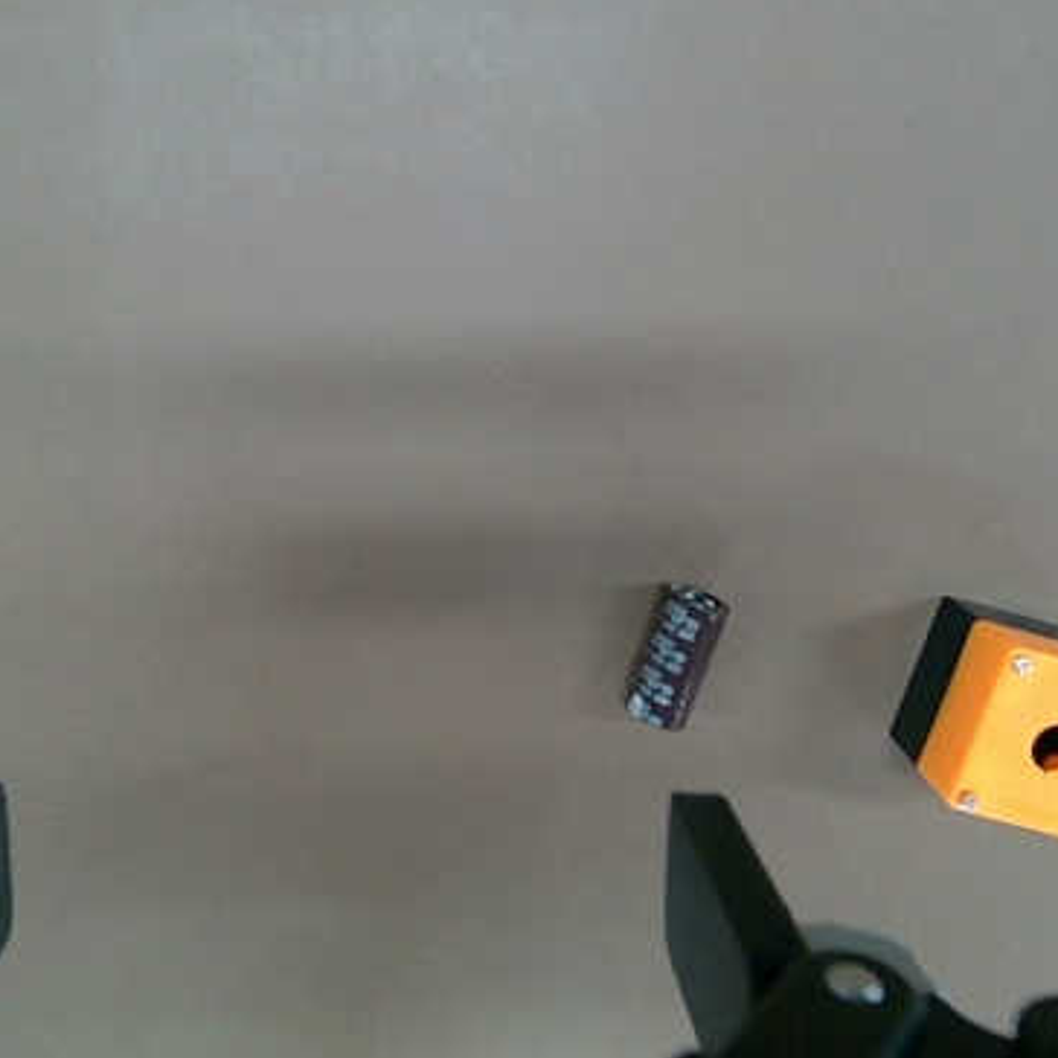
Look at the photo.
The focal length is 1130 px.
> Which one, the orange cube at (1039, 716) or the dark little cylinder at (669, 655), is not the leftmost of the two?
the orange cube
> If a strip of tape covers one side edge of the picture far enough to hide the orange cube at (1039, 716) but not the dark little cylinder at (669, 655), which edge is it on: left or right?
right
